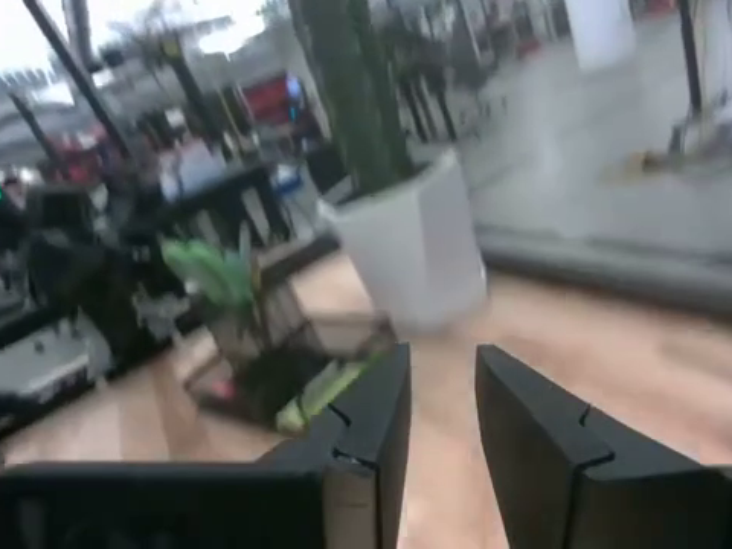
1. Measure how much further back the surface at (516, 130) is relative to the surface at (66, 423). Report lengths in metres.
2.941
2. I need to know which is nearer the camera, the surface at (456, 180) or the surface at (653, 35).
surface at (456, 180)
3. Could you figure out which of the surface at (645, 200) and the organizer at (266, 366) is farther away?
surface at (645, 200)
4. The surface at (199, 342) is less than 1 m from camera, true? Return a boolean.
True
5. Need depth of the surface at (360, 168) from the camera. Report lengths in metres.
0.436
